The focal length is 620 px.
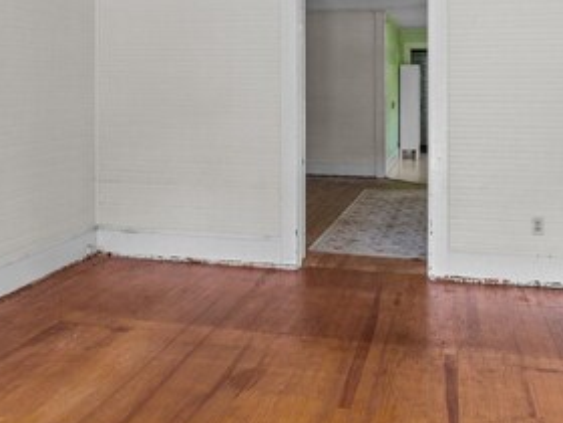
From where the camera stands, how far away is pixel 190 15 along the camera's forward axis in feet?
14.6

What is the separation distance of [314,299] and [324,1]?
5445mm

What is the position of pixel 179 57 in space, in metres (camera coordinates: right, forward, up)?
(-0.75, 4.52, 1.15)

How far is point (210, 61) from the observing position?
14.6 feet

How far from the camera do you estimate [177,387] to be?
2773 mm

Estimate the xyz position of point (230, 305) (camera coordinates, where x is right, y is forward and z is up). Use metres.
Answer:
(-0.30, 3.79, -0.54)

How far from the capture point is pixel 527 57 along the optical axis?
12.8ft

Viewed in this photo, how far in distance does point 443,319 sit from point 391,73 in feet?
23.9

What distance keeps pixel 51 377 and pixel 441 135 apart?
272cm

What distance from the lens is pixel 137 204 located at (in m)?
4.77

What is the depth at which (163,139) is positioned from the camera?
464cm

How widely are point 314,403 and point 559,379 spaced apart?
1105mm

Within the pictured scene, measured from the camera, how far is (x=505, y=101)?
3980mm

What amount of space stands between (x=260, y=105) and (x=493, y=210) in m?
1.76

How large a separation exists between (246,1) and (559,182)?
2455 millimetres

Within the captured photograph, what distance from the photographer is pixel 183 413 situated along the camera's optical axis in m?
2.56

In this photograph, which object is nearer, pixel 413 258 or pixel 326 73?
pixel 413 258

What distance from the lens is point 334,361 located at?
9.92 feet

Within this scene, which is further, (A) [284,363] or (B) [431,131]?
(B) [431,131]

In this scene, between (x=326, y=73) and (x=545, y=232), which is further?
(x=326, y=73)

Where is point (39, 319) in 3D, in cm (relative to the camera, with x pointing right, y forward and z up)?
(-134, 356, -58)

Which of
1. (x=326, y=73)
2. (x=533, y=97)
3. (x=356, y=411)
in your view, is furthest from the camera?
(x=326, y=73)

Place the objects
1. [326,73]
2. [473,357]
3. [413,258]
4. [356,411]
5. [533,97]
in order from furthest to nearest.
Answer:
1. [326,73]
2. [413,258]
3. [533,97]
4. [473,357]
5. [356,411]
